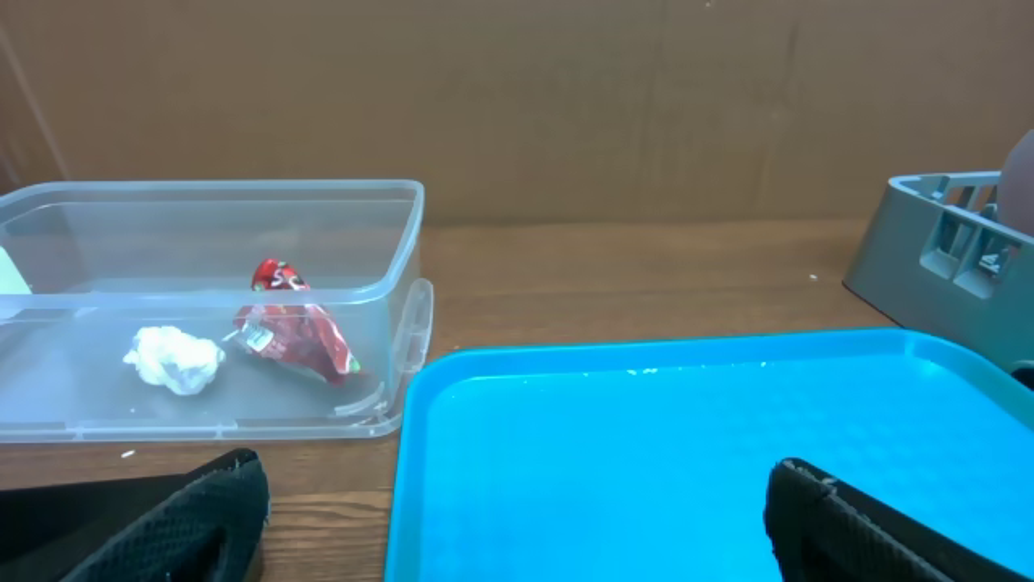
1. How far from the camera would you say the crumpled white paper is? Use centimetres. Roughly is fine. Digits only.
29
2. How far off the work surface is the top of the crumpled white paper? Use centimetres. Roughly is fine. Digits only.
8
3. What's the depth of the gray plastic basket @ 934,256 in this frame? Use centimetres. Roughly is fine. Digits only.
42
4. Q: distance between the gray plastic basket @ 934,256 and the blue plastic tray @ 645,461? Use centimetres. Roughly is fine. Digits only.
31
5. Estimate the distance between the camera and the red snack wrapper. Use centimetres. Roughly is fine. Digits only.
29
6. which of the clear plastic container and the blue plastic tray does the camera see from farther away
clear plastic container
